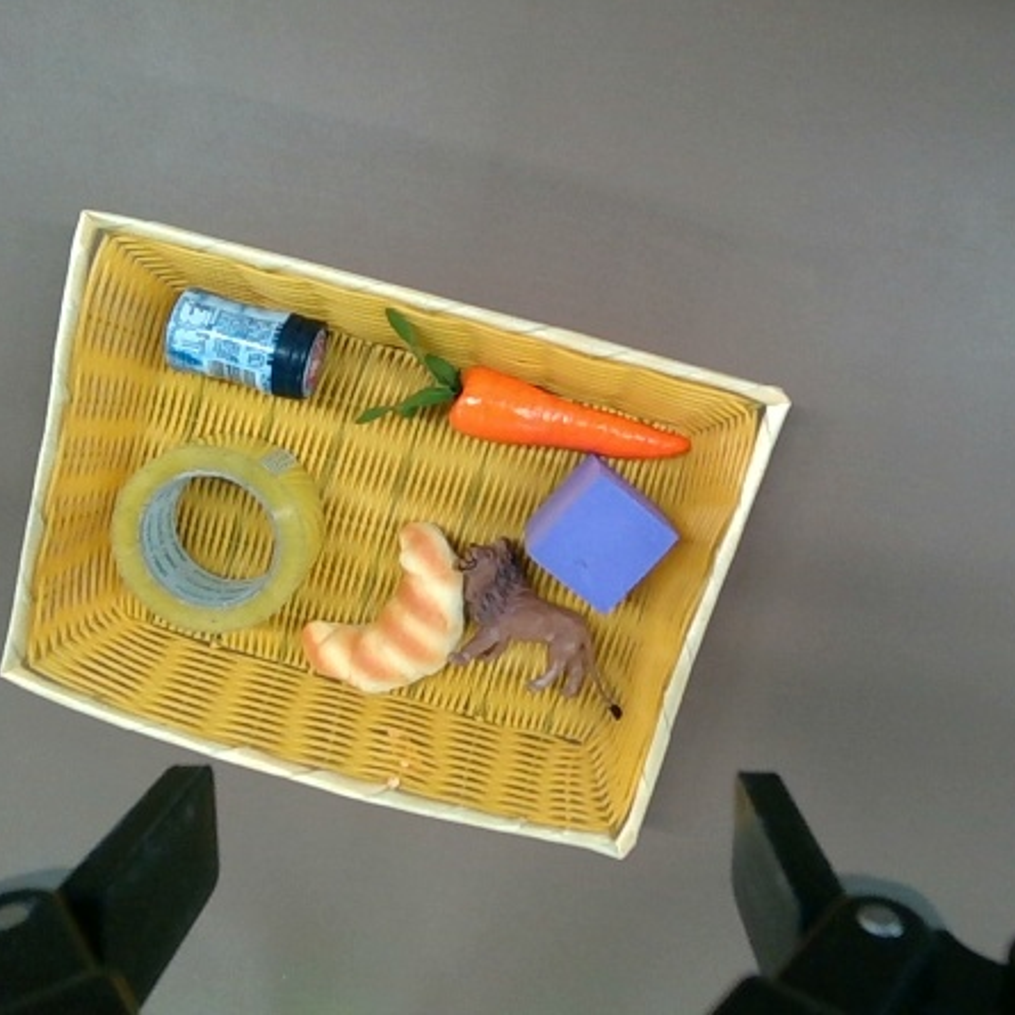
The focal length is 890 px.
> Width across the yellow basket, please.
15.2 inches.
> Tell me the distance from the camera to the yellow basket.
22.0 inches.
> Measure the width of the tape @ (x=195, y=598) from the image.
4.7 inches.
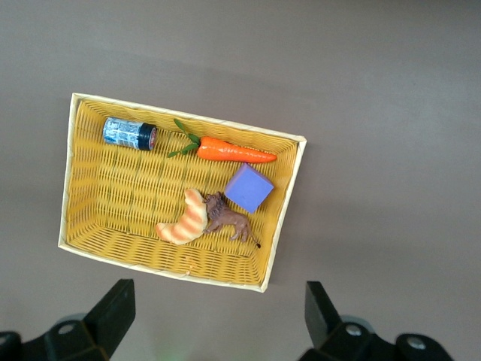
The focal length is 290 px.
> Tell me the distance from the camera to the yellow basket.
22.3 inches.
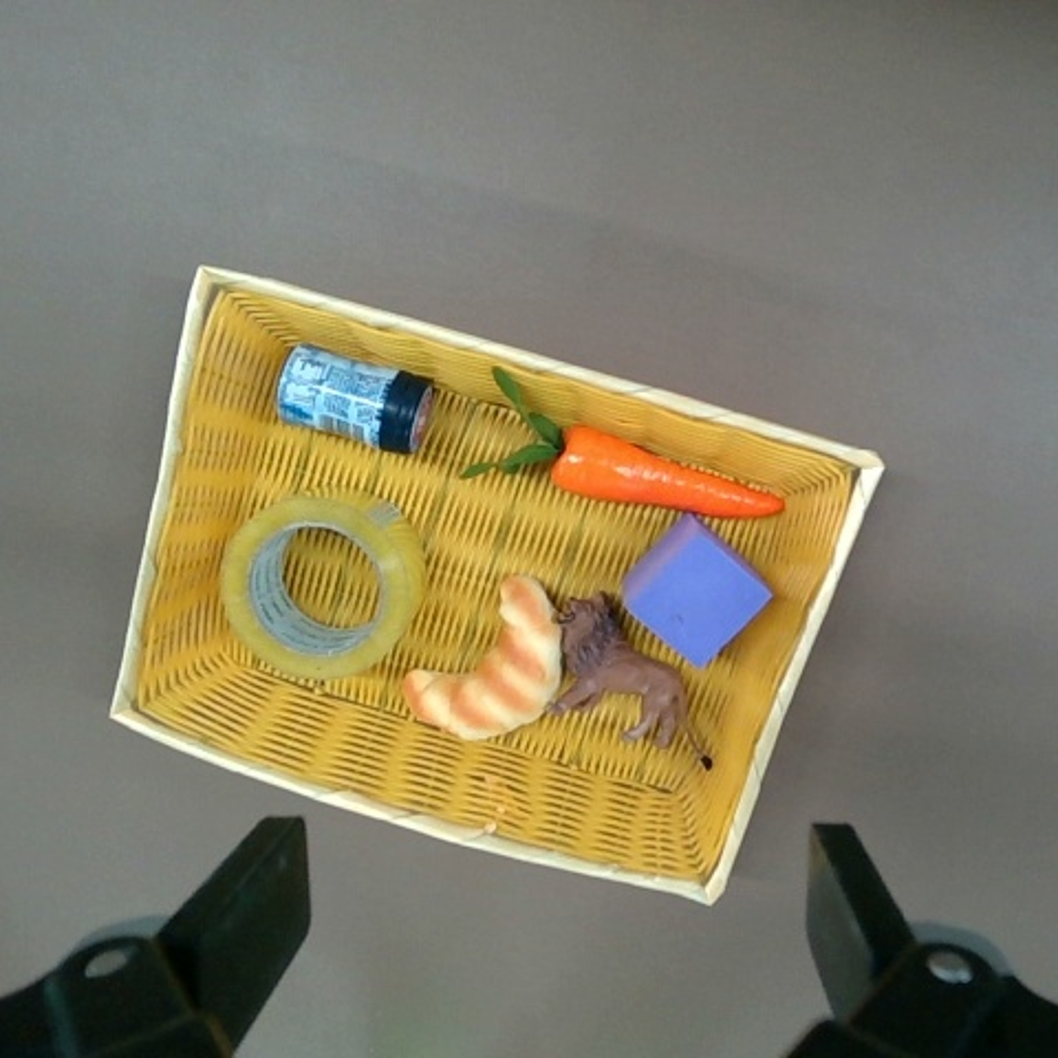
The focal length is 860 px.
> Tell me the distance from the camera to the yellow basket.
22.0 inches.
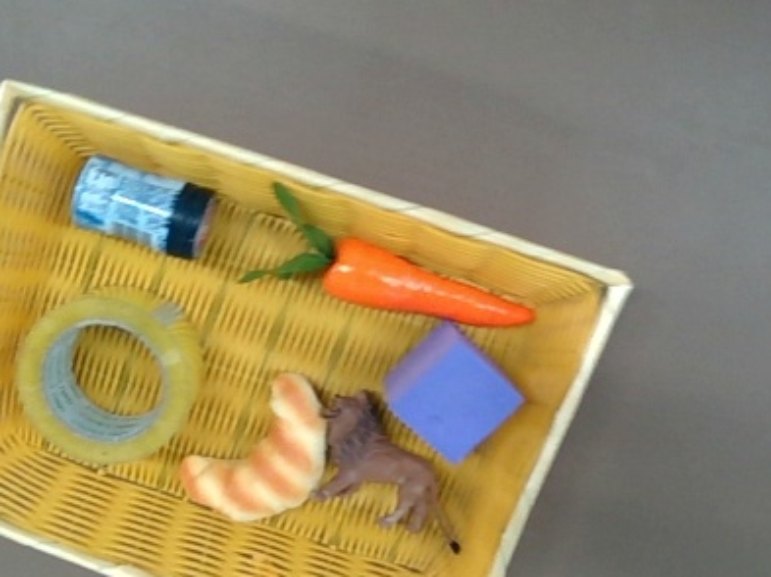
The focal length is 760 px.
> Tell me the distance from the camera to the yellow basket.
21.4 inches.
